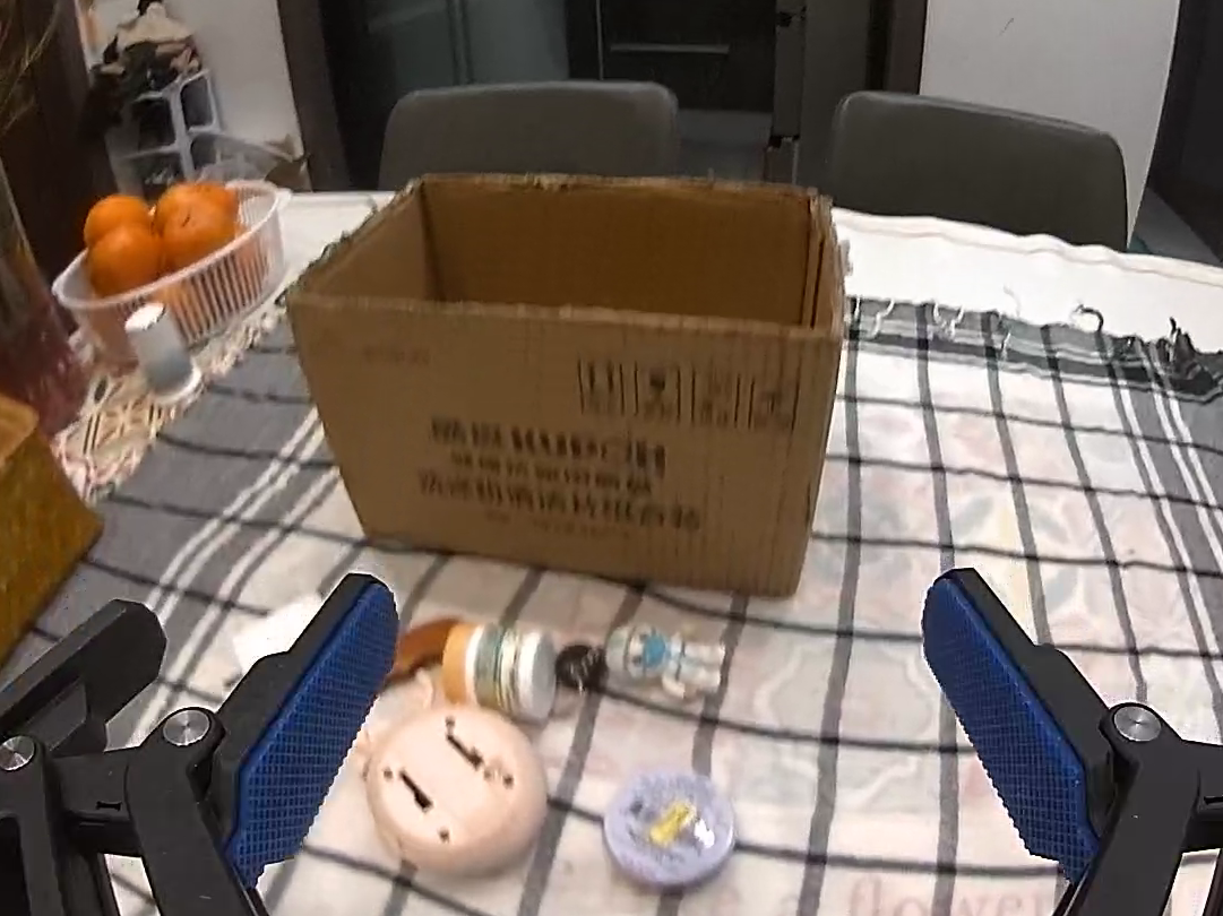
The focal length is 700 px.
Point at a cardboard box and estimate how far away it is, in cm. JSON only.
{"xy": [575, 374], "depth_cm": 25.8}
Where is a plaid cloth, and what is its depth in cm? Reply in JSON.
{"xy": [1114, 482], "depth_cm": 37.3}
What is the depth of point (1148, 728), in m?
0.064
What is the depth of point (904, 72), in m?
1.306
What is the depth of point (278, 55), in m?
1.516
